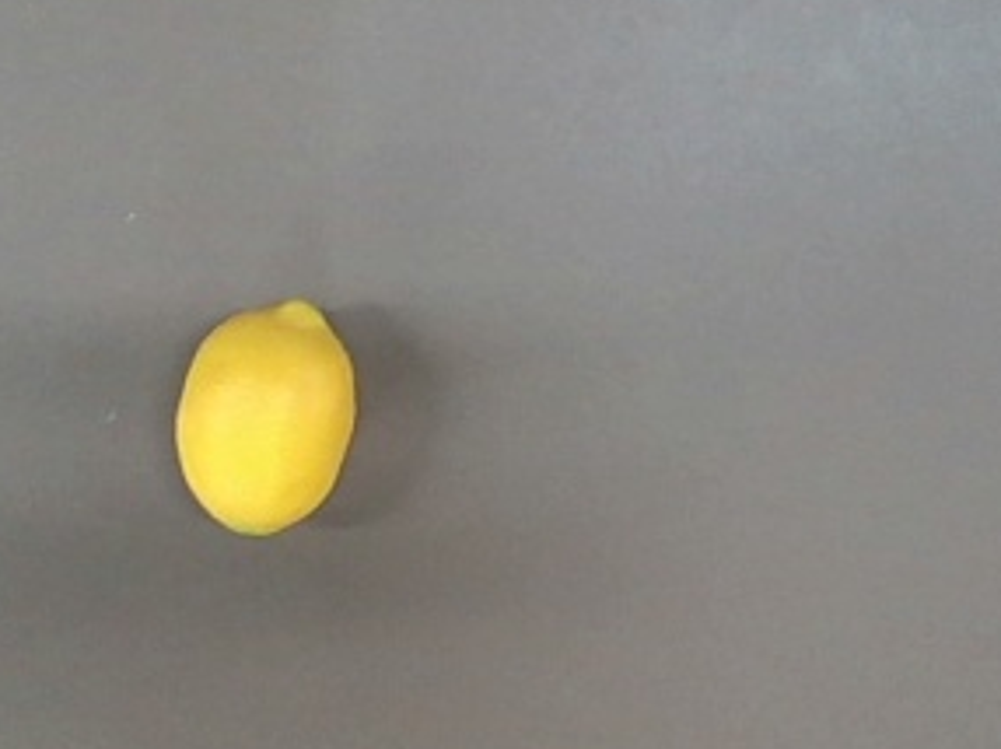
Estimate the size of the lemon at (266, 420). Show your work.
True span ≈ 8.4 cm
Endpoints: (266, 309), (266, 533)
Apparent span = 533 - 309 = 224 px
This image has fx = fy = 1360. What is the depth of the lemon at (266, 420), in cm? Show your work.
Distance from the camera = focal length · true span / apparent span = 1360 · 8.4 / 224 = 51.0 cm
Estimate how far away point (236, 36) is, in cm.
53.0
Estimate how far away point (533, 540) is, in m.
0.553
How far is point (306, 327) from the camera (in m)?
0.509
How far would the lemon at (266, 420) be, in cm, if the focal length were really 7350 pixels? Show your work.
Distance from the camera = focal length · true span / apparent span = 7350 · 8.4 / 224 = 275.6 cm
